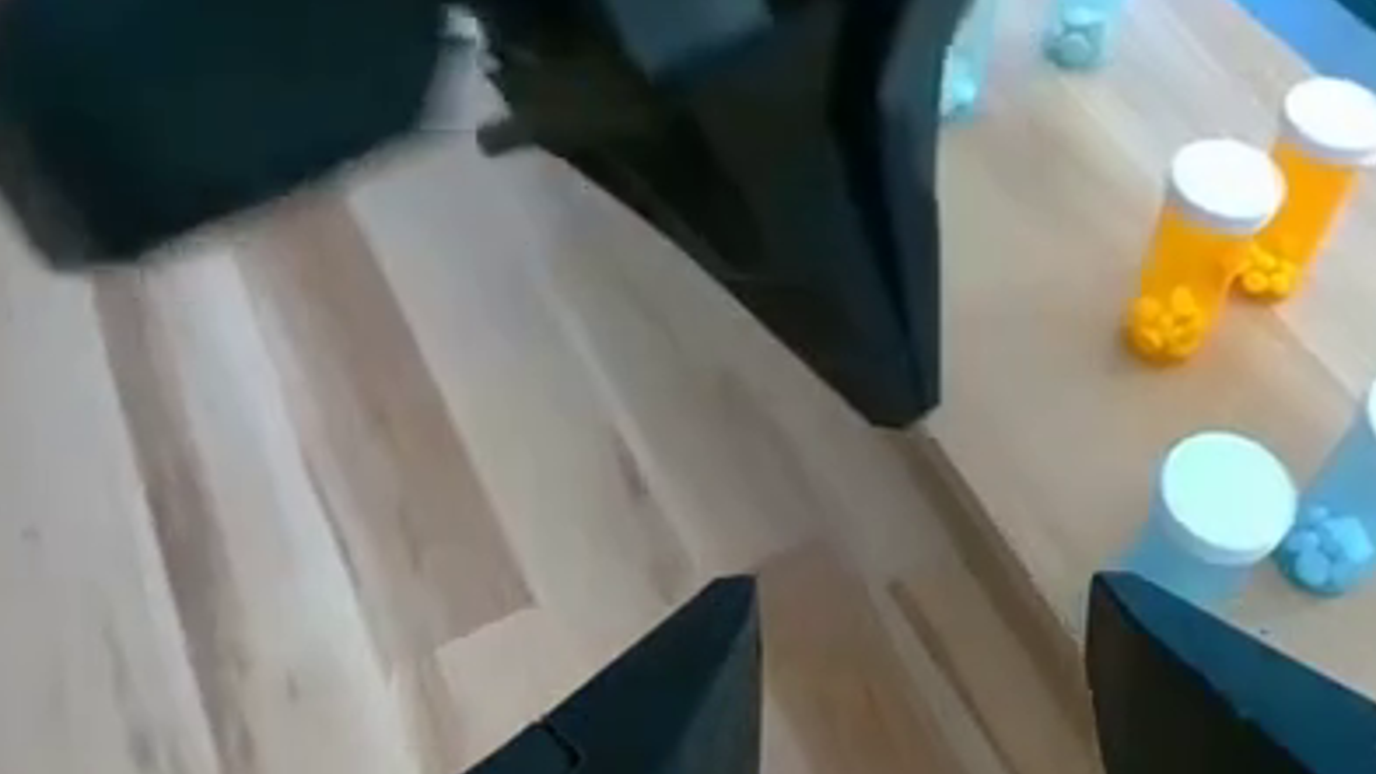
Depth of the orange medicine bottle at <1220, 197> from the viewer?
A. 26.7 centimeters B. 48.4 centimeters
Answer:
A.
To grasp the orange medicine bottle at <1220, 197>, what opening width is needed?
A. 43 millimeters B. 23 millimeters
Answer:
B.
